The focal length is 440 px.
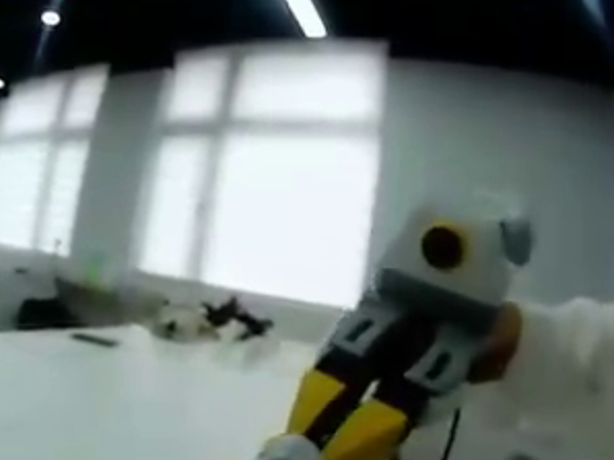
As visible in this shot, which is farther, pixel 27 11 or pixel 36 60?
pixel 36 60

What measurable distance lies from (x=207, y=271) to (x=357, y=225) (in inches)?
40.27

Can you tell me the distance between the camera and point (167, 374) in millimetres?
1146

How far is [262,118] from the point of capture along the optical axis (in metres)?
2.894

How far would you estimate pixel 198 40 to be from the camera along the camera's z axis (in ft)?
10.229

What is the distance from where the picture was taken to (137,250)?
2961mm

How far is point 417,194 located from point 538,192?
2.559 feet

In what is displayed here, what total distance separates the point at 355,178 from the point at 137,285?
1666 millimetres

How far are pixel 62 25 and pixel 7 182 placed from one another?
1547mm

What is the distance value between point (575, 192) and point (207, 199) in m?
2.416

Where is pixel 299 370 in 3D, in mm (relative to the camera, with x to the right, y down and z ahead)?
(-23, 511, 1542)

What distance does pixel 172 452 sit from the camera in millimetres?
646

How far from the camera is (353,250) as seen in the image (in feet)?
8.637

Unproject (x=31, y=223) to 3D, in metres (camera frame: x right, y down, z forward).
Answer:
(-2.370, -0.103, 3.250)

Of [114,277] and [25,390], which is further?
[114,277]

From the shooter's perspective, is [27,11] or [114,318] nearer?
[114,318]

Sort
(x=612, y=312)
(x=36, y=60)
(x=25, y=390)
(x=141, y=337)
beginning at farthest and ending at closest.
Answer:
(x=36, y=60) → (x=141, y=337) → (x=25, y=390) → (x=612, y=312)

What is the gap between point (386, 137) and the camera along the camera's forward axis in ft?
8.820

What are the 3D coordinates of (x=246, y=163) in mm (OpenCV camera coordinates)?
(-400, -442, 2868)

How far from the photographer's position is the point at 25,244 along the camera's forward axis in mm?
3234

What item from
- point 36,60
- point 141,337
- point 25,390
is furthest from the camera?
point 36,60

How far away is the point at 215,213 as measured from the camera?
9.401ft

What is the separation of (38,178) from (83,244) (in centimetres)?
87.6
